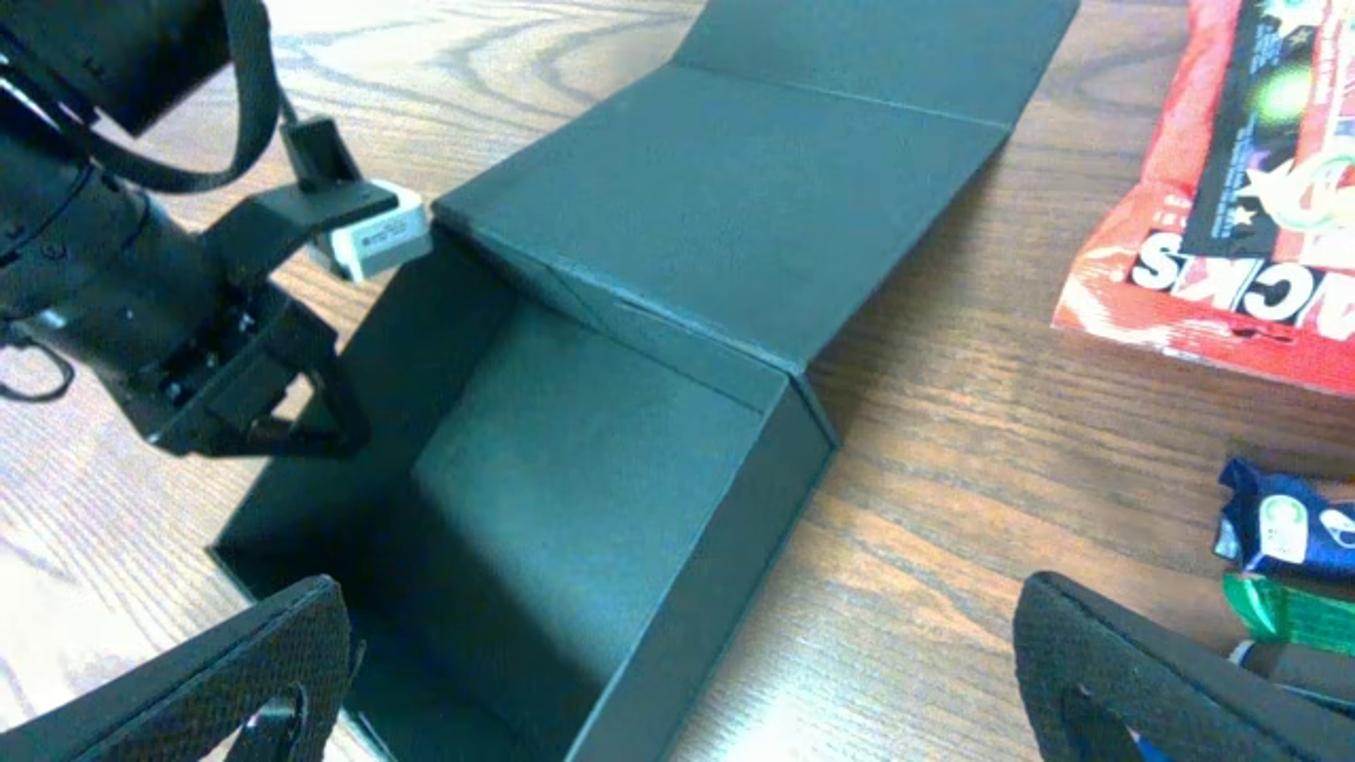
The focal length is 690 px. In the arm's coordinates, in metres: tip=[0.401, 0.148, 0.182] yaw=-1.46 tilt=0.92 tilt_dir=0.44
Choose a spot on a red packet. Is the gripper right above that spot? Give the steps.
Red packet: pixel (1241, 212)
Where the gripper would land: (868, 666)
Gap right in the image: about 0.144 m
Gap up in the image: about 0.141 m
Image right, in the arm's axes = (cos(yaw), sin(yaw)) = (cos(-1.46), sin(-1.46)) = (0.111, -0.994)
Image up, in the arm's axes = (-sin(yaw), cos(yaw)) = (0.994, 0.111)
Move = gap right * image right + gap up * image up = 0.144 * (0.111, -0.994) + 0.141 * (0.994, 0.111) = (0.156, -0.127) m
New position = tip + move = (0.401, 0.148) + (0.156, -0.127) = (0.557, 0.021) m
Distance to move = sqrt(0.156^2 + (-0.127)^2) = 0.201 m
Lined up (within 0.02 m)? 0.201 >= 0.02, so no
